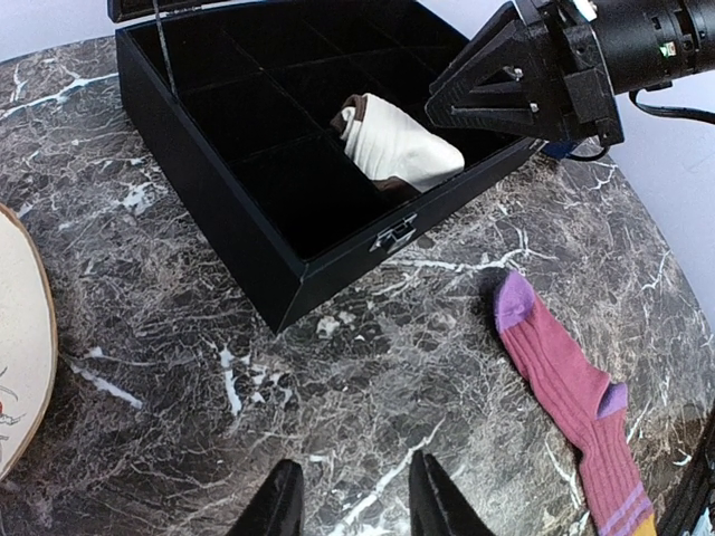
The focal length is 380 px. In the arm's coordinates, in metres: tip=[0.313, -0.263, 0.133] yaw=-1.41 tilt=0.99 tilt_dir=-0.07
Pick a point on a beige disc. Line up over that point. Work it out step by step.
Beige disc: at (28, 328)
Spot straight below the gripper: (282, 472)
Gap right in the image ≈ -0.154 m
Gap up in the image ≈ 0.054 m
Image right, in the arm's axes = (cos(yaw), sin(yaw)) = (cos(-1.41), sin(-1.41)) = (0.160, -0.987)
Image up, in the arm's axes = (-sin(yaw), cos(yaw)) = (0.987, 0.160)
Move = gap right · image right + gap up · image up = -0.154 · (0.160, -0.987) + 0.054 · (0.987, 0.160) = (0.029, 0.161) m
Goal = tip + move = (0.313, -0.263) + (0.029, 0.161) = (0.342, -0.102) m
Length of the move = √(0.029² + 0.161²) = 0.164 m
Lined up already (within 0.02 m)? 0.164 ≥ 0.02, so no
